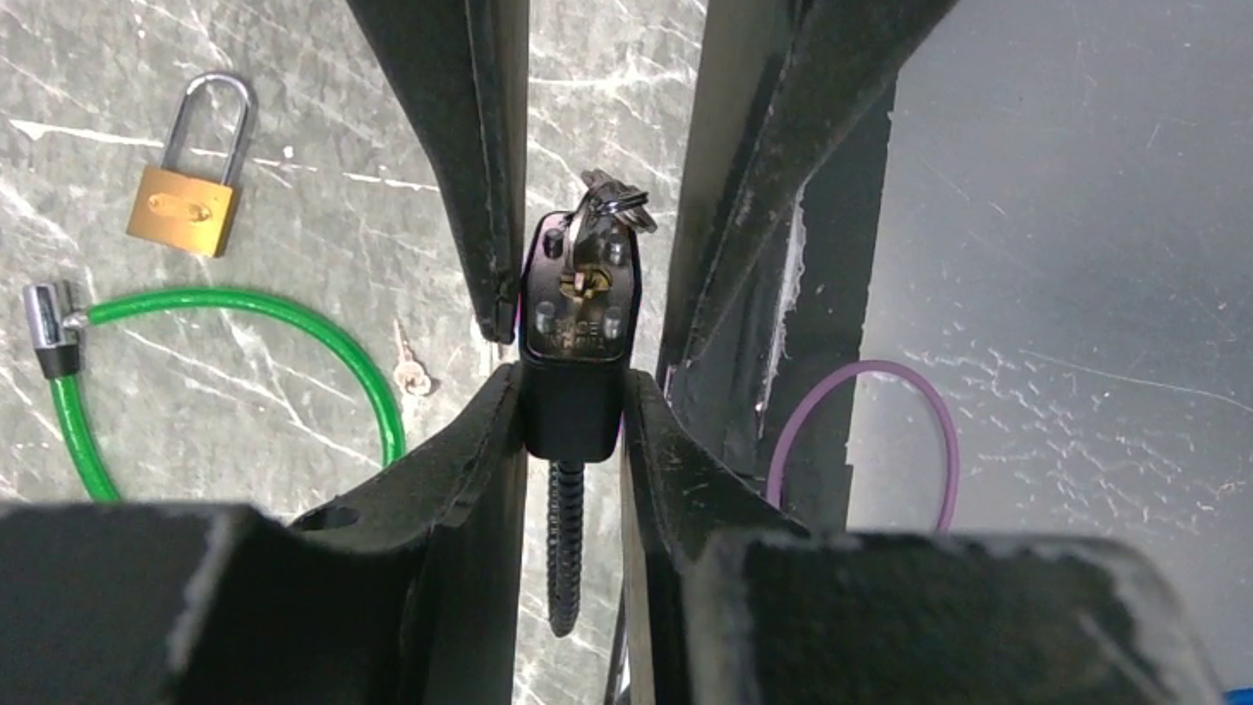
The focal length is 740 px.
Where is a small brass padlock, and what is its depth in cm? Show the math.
Position in the image: (182, 215)
Edge pixels: (173, 245), (222, 72)
Size in pixels = √((222 - 173)² + (245 - 72)²) = 180 px
Actual size ≈ 11.5 cm
Distance = focal length × actual size / size in pixels = 740 × 11.5 / 180 = 47.3 cm
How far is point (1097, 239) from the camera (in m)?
0.49
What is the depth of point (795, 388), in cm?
47.4
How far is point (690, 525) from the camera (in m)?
0.07
